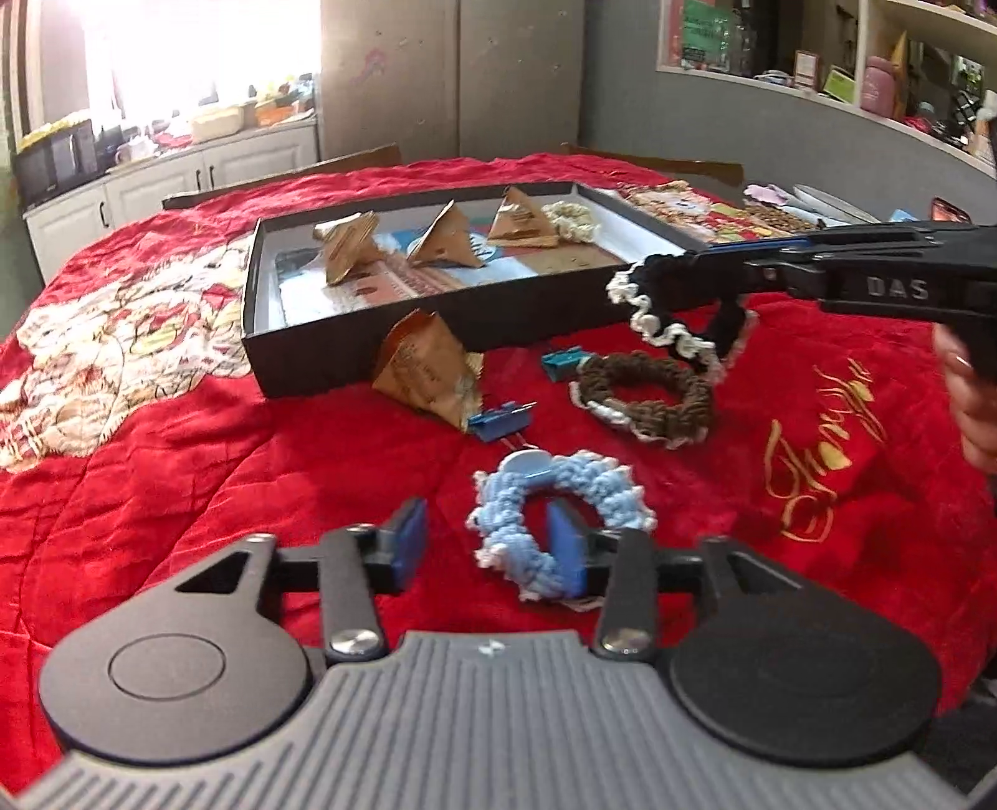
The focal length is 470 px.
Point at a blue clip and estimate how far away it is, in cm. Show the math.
Location: (499, 422)
Opposite edges: (470, 433), (531, 411)
Size in the image = sqrt((531 - 470)^2 + (433 - 411)^2) = 65 px
Real size: about 3.0 cm
Depth = focal length * real size / size in the image = 470 * 3.0 / 65 = 21.7 cm
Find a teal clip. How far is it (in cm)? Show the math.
Location: (561, 365)
Opposite edges: (544, 370), (587, 360)
Size in the image = sqrt((587 - 544)^2 + (370 - 360)^2) = 44 px
Real size: about 2.4 cm
Depth = focal length * real size / size in the image = 470 * 2.4 / 44 = 25.6 cm
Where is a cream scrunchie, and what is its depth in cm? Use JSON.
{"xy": [571, 219], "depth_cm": 41.6}
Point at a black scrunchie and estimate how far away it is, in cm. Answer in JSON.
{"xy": [677, 331], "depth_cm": 16.1}
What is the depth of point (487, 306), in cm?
24.6
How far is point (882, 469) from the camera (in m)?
0.178
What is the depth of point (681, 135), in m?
1.169
